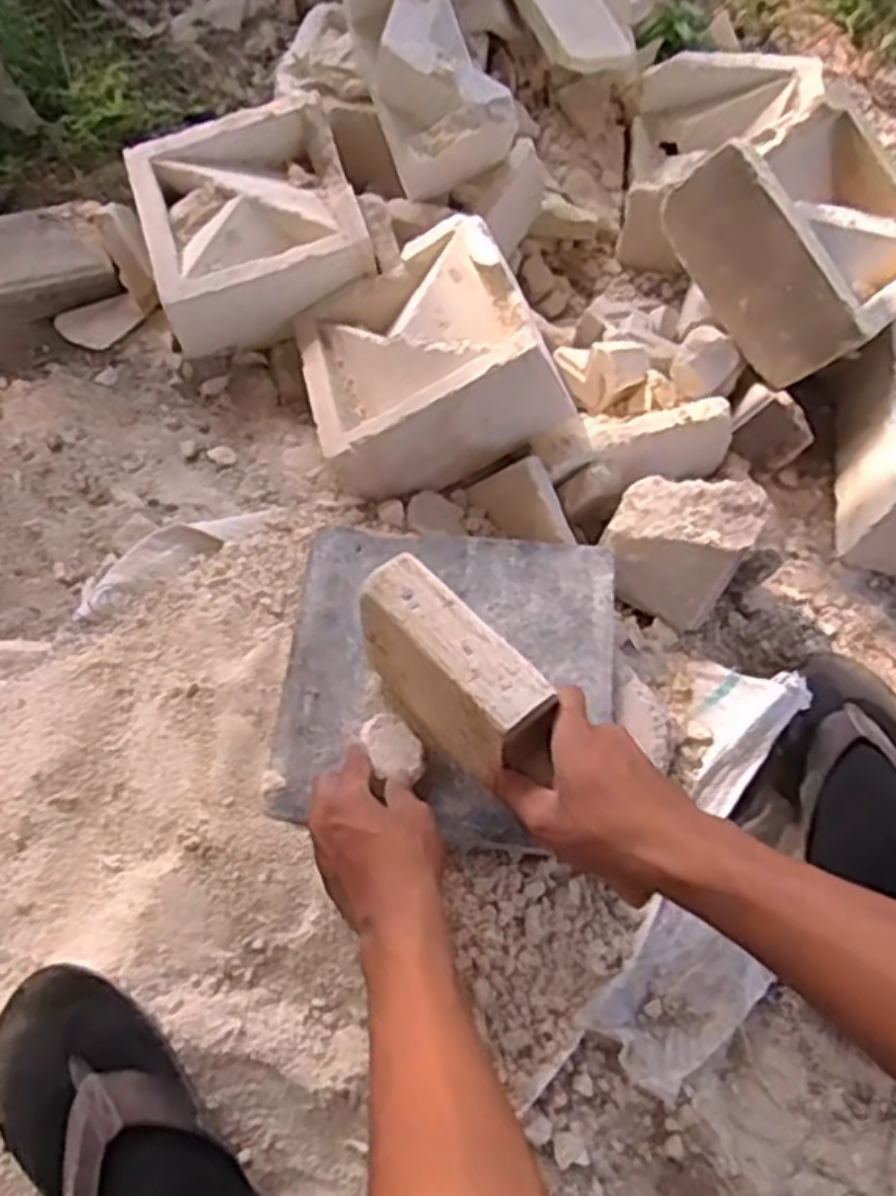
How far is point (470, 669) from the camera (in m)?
0.577
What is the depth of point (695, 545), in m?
0.714
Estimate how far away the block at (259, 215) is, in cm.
88.4
